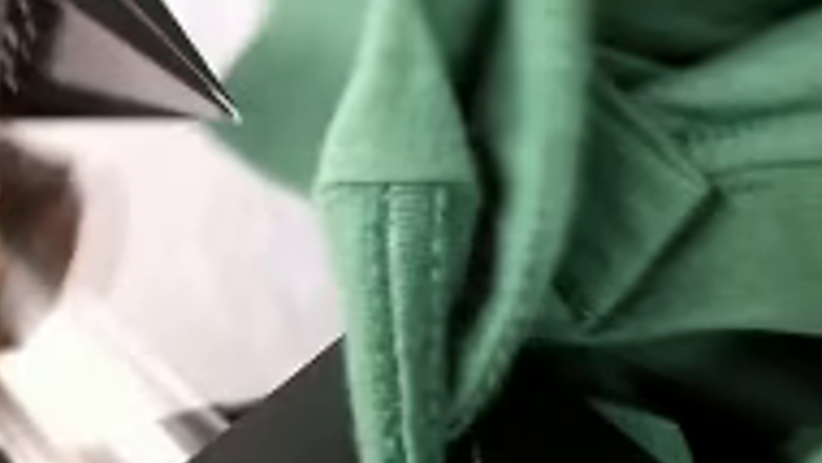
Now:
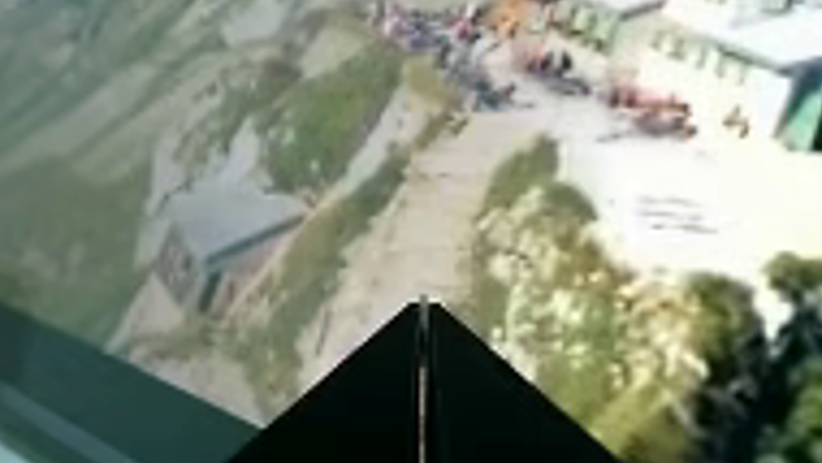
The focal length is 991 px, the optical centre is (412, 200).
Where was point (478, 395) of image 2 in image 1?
on the gripper
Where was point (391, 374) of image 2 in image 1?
on the gripper
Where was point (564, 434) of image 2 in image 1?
on the gripper
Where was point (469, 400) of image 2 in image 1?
on the gripper
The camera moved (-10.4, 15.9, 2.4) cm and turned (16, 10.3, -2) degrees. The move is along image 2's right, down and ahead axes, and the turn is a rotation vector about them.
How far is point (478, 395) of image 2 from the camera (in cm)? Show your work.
Same point in image 1: it moves with the camera, so can't triangulate
Estimated depth ~ 12.8 cm
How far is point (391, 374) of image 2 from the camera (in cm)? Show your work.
Same point in image 1: it moves with the camera, so can't triangulate
Estimated depth ~ 13.5 cm
